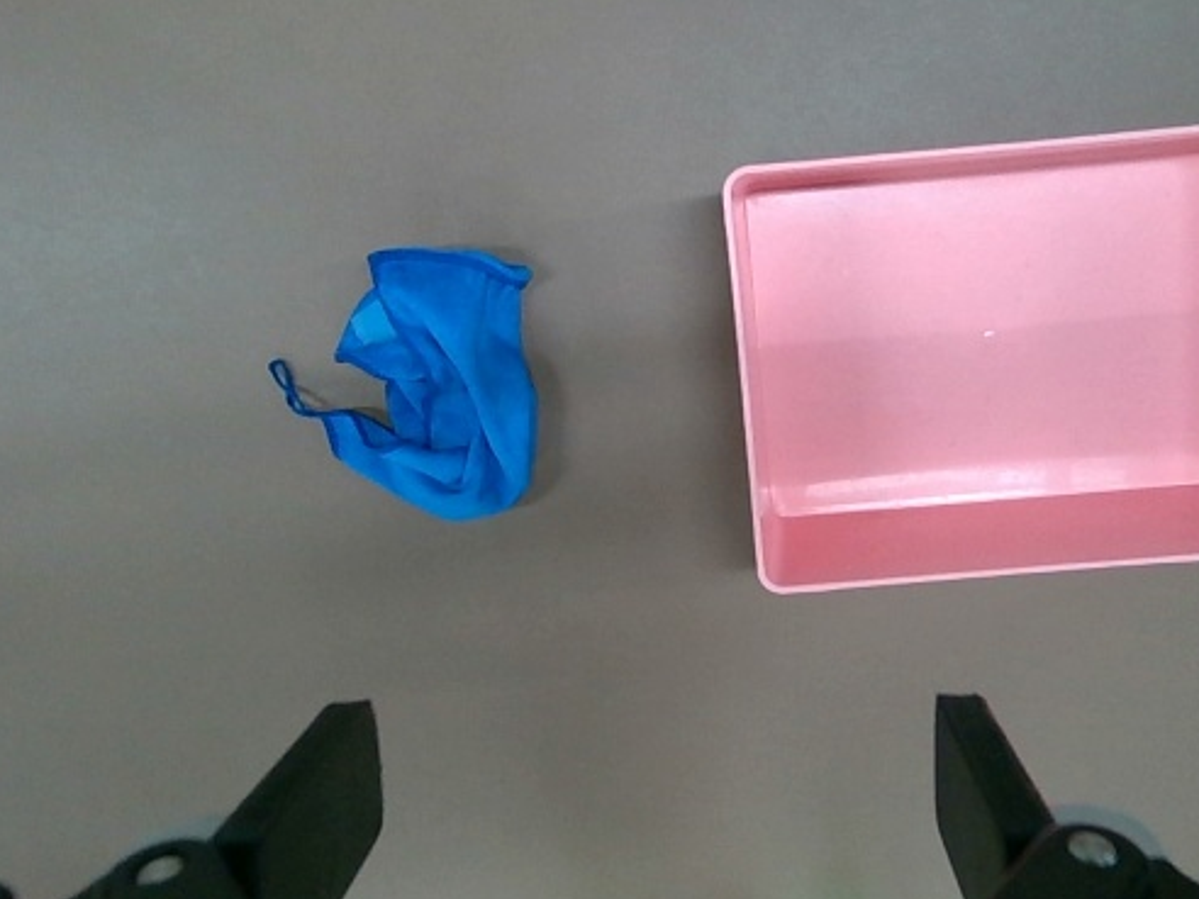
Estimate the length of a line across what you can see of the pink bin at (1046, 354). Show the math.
Real size ≈ 25.6 cm
Opposite edges: (1027, 146), (1065, 568)
Size in the image = √((1065 − 1027)² + (568 − 146)²) = 424 px
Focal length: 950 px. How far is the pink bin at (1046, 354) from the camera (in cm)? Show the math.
Distance from the camera = focal length × real size ÷ size in the image = 950 × 25.6 ÷ 424 = 57.4 cm
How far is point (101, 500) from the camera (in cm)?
65.4
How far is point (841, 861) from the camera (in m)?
0.68
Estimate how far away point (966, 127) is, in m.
0.58
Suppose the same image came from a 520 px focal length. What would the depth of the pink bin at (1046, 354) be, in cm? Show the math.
Distance from the camera = focal length × real size ÷ size in the image = 520 × 25.6 ÷ 424 = 31.4 cm
